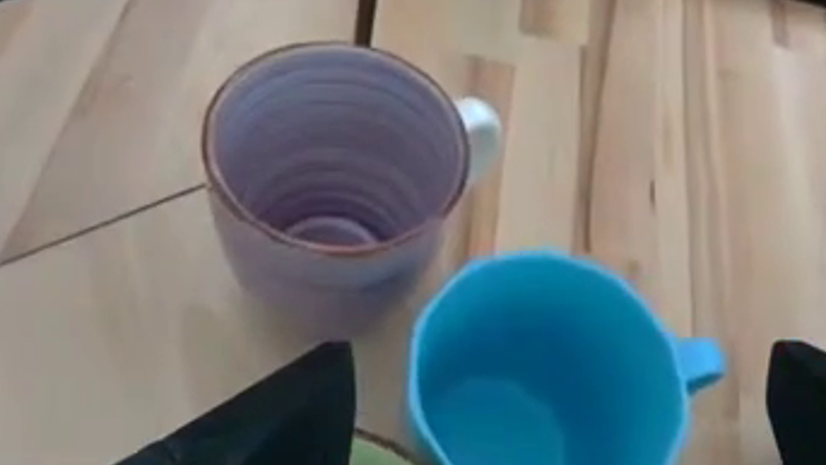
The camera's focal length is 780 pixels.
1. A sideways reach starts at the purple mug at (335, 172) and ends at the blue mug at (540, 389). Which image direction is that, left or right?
Right.
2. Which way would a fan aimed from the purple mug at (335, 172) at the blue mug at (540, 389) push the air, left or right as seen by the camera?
Right.
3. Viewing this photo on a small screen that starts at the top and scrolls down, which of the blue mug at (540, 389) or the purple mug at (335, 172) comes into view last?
The blue mug.
